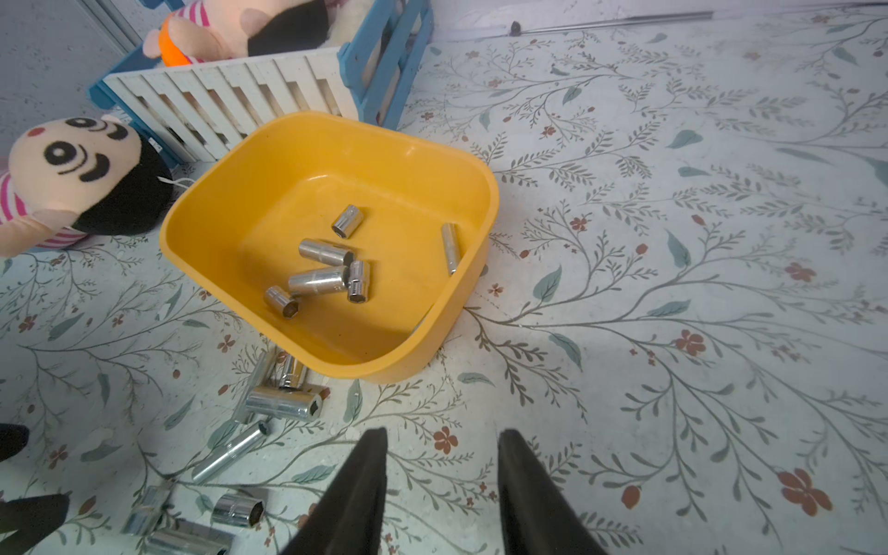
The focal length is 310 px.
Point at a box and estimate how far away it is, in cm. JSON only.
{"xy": [336, 159], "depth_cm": 30.9}
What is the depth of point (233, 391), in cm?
23.6
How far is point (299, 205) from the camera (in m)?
0.320
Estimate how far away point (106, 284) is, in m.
0.317
